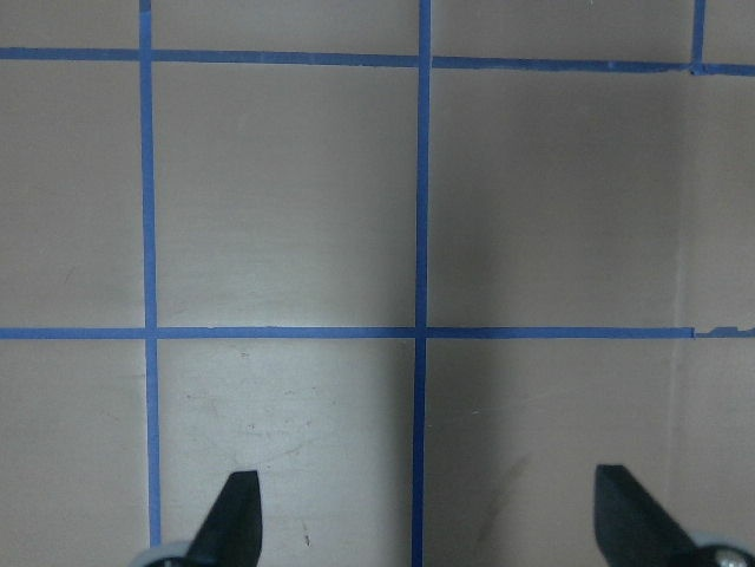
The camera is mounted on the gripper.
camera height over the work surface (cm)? 49.1cm.
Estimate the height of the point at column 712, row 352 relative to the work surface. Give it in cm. 0.0cm.
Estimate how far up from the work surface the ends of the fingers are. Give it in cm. 33.7cm.
